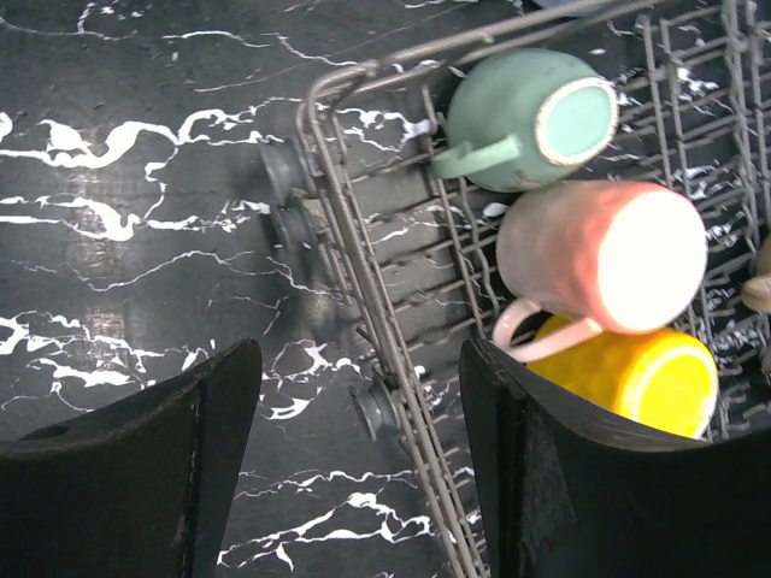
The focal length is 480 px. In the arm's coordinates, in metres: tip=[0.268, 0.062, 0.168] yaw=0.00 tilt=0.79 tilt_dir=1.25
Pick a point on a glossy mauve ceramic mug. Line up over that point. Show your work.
Glossy mauve ceramic mug: at (606, 255)
Spot straight below the gripper: (290, 287)
Offset right in the picture ≈ 0.142 m
Offset up in the picture ≈ 0.025 m
Picture right, in the arm's axes = (cos(yaw), sin(yaw)) = (cos(0.00), sin(0.00)) = (1.000, 0.000)
Picture up, in the arm's axes = (-sin(yaw), cos(yaw)) = (0.000, 1.000)
Move = offset right · picture right + offset up · picture up = 0.142 · (1.000, 0.000) + 0.025 · (0.000, 1.000) = (0.142, 0.025) m
Target = tip + move = (0.268, 0.062) + (0.142, 0.025) = (0.410, 0.087) m
Distance to move = √(0.142² + 0.025²) = 0.144 m
Lined up before the move (within 0.02 m)? 0.144 ≥ 0.02, so no
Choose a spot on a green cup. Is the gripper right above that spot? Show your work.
Green cup: at (531, 114)
Spot straight below the gripper: (290, 287)
Offset right in the picture ≈ 0.111 m
Offset up in the picture ≈ 0.095 m
Picture right, in the arm's axes = (cos(yaw), sin(yaw)) = (cos(0.00), sin(0.00)) = (1.000, 0.000)
Picture up, in the arm's axes = (-sin(yaw), cos(yaw)) = (0.000, 1.000)
Move = offset right · picture right + offset up · picture up = 0.111 · (1.000, 0.000) + 0.095 · (0.000, 1.000) = (0.111, 0.095) m
Target = tip + move = (0.268, 0.062) + (0.111, 0.095) = (0.379, 0.157) m
Distance to move = √(0.111² + 0.095²) = 0.146 m
Lined up (within 0.02 m)? 0.146 ≥ 0.02, so no
